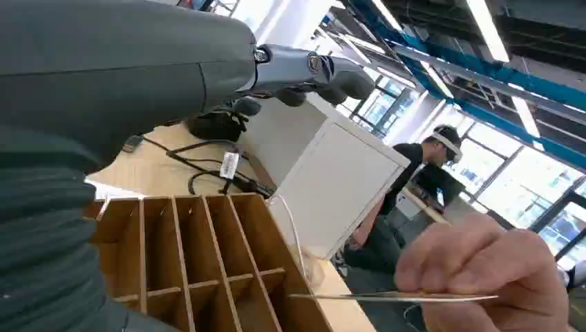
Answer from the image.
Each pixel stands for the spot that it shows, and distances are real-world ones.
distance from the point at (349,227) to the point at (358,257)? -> 52.7 inches
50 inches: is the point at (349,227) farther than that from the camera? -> No
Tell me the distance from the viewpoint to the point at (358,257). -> 70.0 inches
